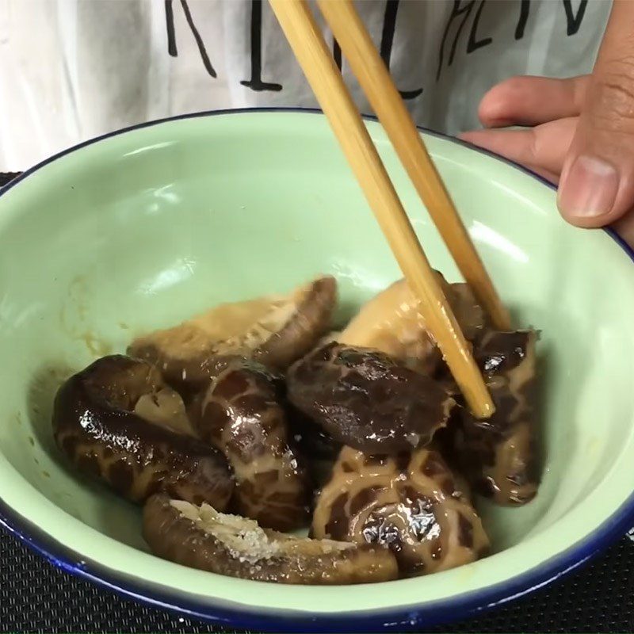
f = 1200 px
Input: Is the shiitake mushroom at pixel (x=255, y=548) out past 20 in from the camera?
Output: No
Input: Is pixel (x=241, y=401) out past 20 in from the camera?
Output: No
Input: Is pixel (x=97, y=181) out past 8 in from the camera?
Output: Yes
Input: Is pixel (x=289, y=454) out past 4.4 in from the camera?
Output: Yes
Input: Is pixel (x=147, y=441) out past 20 in from the camera?
Output: No
